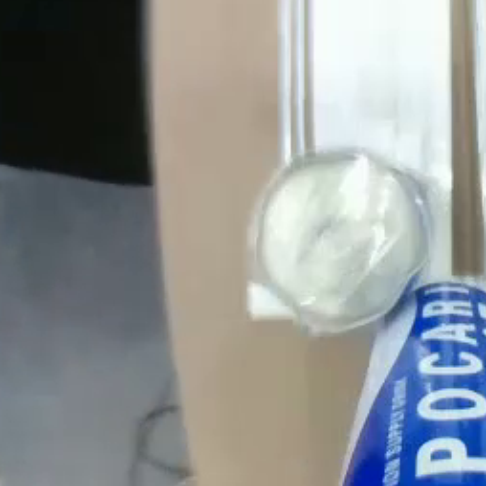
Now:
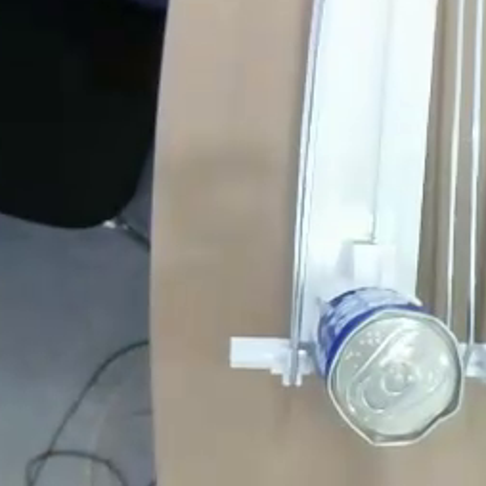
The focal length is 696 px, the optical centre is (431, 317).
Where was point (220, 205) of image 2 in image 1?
[225, 142]
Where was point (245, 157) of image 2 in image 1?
[247, 86]
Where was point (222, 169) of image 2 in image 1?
[224, 102]
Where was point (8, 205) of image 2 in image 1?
[82, 170]
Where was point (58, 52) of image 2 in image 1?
[114, 12]
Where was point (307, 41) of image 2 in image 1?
out of view
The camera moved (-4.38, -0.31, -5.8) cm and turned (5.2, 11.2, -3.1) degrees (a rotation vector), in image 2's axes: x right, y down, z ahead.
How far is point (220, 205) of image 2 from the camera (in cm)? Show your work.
In image 1: (225, 142)
Lens distortion: too large to triangulate
Estimated depth ≈ 36.3 cm
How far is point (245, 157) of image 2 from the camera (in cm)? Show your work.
In image 1: (247, 86)
Lens distortion: too large to triangulate
Estimated depth ≈ 36.2 cm
